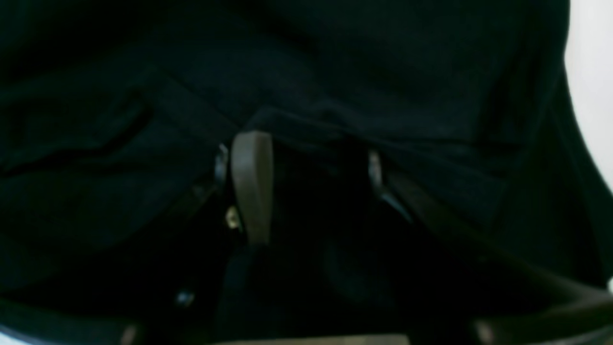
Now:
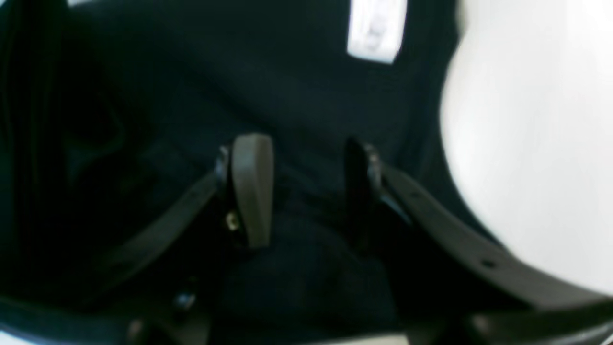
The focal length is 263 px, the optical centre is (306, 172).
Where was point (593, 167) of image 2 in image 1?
out of view
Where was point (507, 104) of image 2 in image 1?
out of view
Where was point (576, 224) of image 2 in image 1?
out of view
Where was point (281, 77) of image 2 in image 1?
out of view
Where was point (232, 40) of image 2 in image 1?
out of view
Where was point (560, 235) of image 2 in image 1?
out of view
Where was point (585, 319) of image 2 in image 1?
on the gripper
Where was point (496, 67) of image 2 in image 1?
out of view
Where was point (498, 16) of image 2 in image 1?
out of view
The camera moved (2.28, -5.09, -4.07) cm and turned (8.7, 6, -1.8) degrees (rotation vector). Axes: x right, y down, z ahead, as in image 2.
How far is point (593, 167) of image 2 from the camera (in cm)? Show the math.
Same point in image 1: out of view, so can't triangulate
Depth by eye ≈ 19.1 cm
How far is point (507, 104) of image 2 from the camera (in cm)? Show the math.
Same point in image 1: out of view, so can't triangulate
Depth by eye ≈ 18.5 cm
